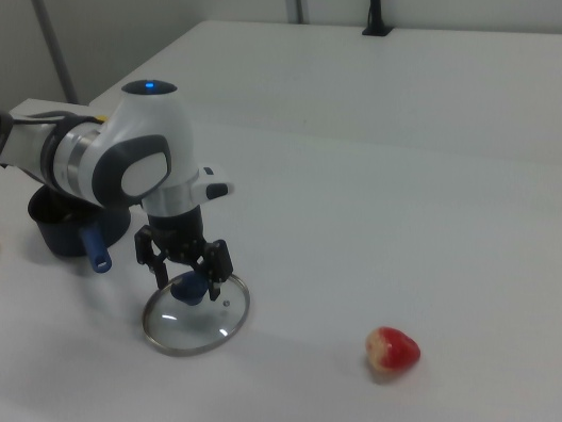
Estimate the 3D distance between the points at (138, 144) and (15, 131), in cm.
14.5
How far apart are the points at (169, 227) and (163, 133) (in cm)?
14.9
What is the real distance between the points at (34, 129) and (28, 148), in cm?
2.5
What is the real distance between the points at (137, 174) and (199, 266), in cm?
22.1
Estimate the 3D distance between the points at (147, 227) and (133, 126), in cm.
24.1
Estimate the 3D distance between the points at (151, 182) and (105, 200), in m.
0.059
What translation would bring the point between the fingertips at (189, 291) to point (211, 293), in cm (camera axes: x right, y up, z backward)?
3.6, 0.3, 3.4
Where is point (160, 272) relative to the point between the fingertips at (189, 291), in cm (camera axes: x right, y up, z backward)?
-4.5, 3.0, 0.4
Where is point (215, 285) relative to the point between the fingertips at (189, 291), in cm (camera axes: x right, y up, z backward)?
4.4, 1.7, 4.2
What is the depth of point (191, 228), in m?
0.901
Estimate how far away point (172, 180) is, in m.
0.846
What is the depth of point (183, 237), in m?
0.899
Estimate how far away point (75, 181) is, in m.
0.763
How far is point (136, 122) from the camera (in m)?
0.779
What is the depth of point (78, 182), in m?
0.759
